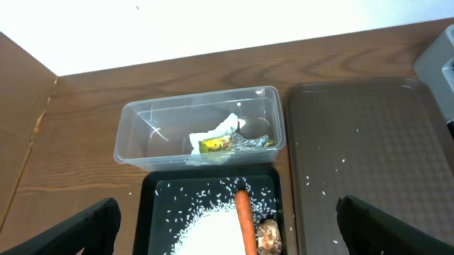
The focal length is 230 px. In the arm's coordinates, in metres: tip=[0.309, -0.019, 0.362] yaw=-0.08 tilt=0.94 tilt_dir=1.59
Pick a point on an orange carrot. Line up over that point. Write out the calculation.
Orange carrot: pixel (243, 212)
Going straight down, the gripper lands at: (253, 238)
Offset right in the image ~ -0.016 m
Offset up in the image ~ 0.043 m
Image right, in the arm's axes = (cos(yaw), sin(yaw)) = (cos(-0.08), sin(-0.08)) = (0.997, -0.080)
Image up, in the arm's axes = (-sin(yaw), cos(yaw)) = (0.080, 0.997)
Move = offset right * image right + offset up * image up = -0.016 * (0.997, -0.080) + 0.043 * (0.080, 0.997) = (-0.013, 0.044) m
Goal = tip + move = (0.309, -0.019) + (-0.013, 0.044) = (0.296, 0.025) m
Length of the move = sqrt((-0.013)**2 + 0.044**2) = 0.046 m
Lined up before the move (within 0.02 m)? 0.046 >= 0.02, so no
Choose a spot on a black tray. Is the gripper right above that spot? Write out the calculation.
Black tray: pixel (148, 212)
Going straight down, the gripper lands at: (253, 238)
Offset right in the image ~ -0.207 m
Offset up in the image ~ 0.048 m
Image right, in the arm's axes = (cos(yaw), sin(yaw)) = (cos(-0.08), sin(-0.08)) = (0.997, -0.080)
Image up, in the arm's axes = (-sin(yaw), cos(yaw)) = (0.080, 0.997)
Move = offset right * image right + offset up * image up = -0.207 * (0.997, -0.080) + 0.048 * (0.080, 0.997) = (-0.203, 0.064) m
Goal = tip + move = (0.309, -0.019) + (-0.203, 0.064) = (0.106, 0.045) m
Length of the move = sqrt((-0.203)**2 + 0.064**2) = 0.213 m
Lined up (within 0.02 m)? 0.213 >= 0.02, so no
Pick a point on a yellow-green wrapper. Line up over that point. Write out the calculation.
Yellow-green wrapper: pixel (216, 144)
Going straight down, the gripper lands at: (253, 238)
Offset right in the image ~ -0.068 m
Offset up in the image ~ 0.171 m
Image right, in the arm's axes = (cos(yaw), sin(yaw)) = (cos(-0.08), sin(-0.08)) = (0.997, -0.080)
Image up, in the arm's axes = (-sin(yaw), cos(yaw)) = (0.080, 0.997)
Move = offset right * image right + offset up * image up = -0.068 * (0.997, -0.080) + 0.171 * (0.080, 0.997) = (-0.054, 0.176) m
Goal = tip + move = (0.309, -0.019) + (-0.054, 0.176) = (0.255, 0.157) m
Length of the move = sqrt((-0.054)**2 + 0.176**2) = 0.184 m
Lined up before the move (within 0.02 m)? 0.184 >= 0.02, so no
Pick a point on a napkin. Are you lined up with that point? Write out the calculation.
Napkin: pixel (218, 130)
Going straight down, the gripper lands at: (253, 238)
Offset right in the image ~ -0.068 m
Offset up in the image ~ 0.213 m
Image right, in the arm's axes = (cos(yaw), sin(yaw)) = (cos(-0.08), sin(-0.08)) = (0.997, -0.080)
Image up, in the arm's axes = (-sin(yaw), cos(yaw)) = (0.080, 0.997)
Move = offset right * image right + offset up * image up = -0.068 * (0.997, -0.080) + 0.213 * (0.080, 0.997) = (-0.051, 0.218) m
Goal = tip + move = (0.309, -0.019) + (-0.051, 0.218) = (0.258, 0.199) m
Length of the move = sqrt((-0.051)**2 + 0.218**2) = 0.224 m
Lined up (within 0.02 m)? 0.224 >= 0.02, so no
